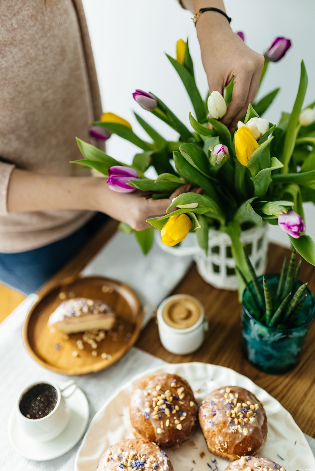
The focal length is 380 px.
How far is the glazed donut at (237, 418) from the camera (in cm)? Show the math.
Edge pixels: (233, 386), (233, 460)
True size ~ 11.8 cm
Size in pixels = 460 - 386 = 74 px
Depth = focal length * true size / size in pixels = 380 * 11.8 / 74 = 60.6 cm
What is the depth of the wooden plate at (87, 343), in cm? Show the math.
Edge pixels: (23, 325), (141, 325)
True size ~ 26.5 cm
Size in pixels = 141 - 23 = 118 px
Depth = focal length * true size / size in pixels = 380 * 26.5 / 118 = 85.3 cm
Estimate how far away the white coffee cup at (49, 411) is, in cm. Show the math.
Edge pixels: (43, 381), (43, 441)
True size ~ 10.1 cm
Size in pixels = 441 - 381 = 60 px
Depth = focal length * true size / size in pixels = 380 * 10.1 / 60 = 64.0 cm
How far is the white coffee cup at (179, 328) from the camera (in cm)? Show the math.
Edge pixels: (182, 294), (182, 354)
True size ~ 12.1 cm
Size in pixels = 354 - 294 = 60 px
Depth = focal length * true size / size in pixels = 380 * 12.1 / 60 = 76.6 cm
